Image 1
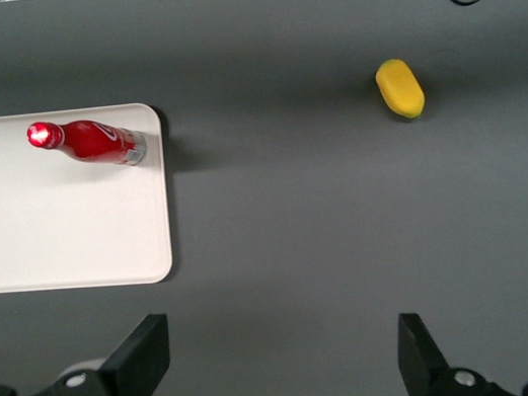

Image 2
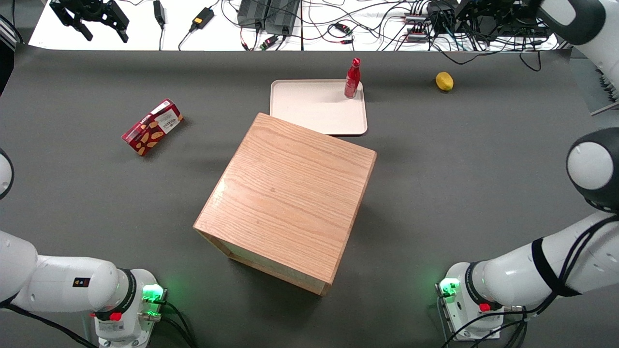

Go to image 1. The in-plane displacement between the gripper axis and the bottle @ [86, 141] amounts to 0.246 m left and 0.068 m up.
